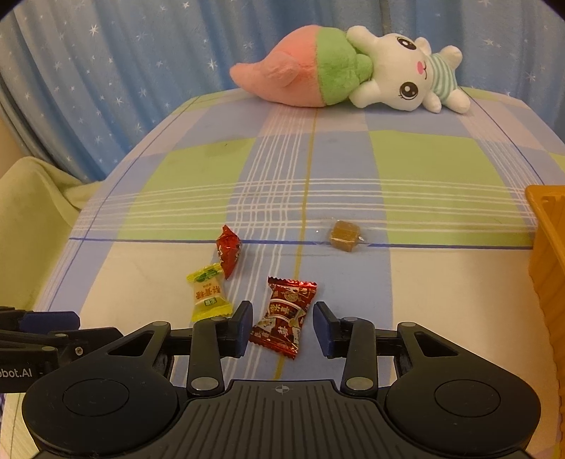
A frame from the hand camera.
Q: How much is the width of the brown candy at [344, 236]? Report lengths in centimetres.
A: Approximately 2.3 centimetres.
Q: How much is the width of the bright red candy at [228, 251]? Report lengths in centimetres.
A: Approximately 1.8 centimetres.
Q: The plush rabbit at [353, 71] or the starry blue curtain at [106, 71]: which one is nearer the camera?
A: The plush rabbit is closer to the camera.
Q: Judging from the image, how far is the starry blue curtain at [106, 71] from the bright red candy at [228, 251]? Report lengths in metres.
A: The distance is about 0.762 metres.
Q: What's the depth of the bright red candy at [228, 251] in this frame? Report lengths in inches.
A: I'd estimate 8.0 inches.
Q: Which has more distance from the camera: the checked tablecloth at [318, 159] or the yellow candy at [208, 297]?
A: The checked tablecloth, I'd say.
